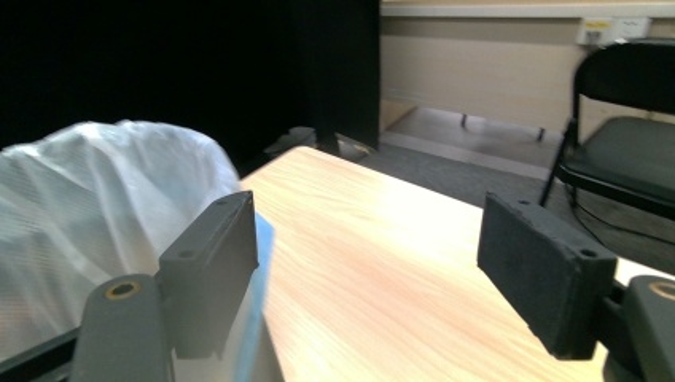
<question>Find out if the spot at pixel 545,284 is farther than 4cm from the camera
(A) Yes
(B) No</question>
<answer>(A)</answer>
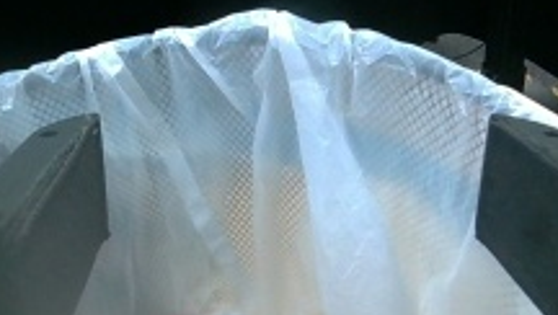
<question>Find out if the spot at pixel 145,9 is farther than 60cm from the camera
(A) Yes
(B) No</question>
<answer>(A)</answer>
